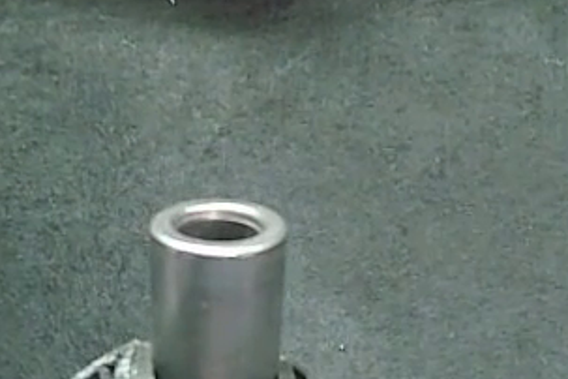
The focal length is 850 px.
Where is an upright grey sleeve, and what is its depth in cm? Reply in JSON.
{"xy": [216, 327], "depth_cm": 11.7}
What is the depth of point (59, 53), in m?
0.28
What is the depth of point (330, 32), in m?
0.26
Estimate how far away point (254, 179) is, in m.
0.26
